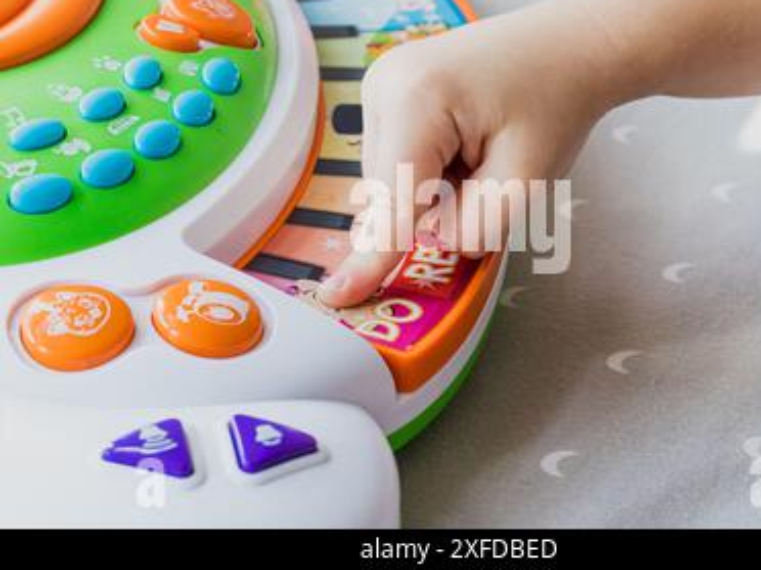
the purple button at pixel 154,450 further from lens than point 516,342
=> no
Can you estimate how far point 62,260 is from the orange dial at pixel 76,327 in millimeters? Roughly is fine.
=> About 38 mm, straight-line.
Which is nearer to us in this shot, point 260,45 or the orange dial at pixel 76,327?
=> The orange dial at pixel 76,327, I think.
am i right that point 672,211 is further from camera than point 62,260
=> yes
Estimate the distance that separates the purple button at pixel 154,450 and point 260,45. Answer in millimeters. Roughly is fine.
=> It comes to 191 mm.
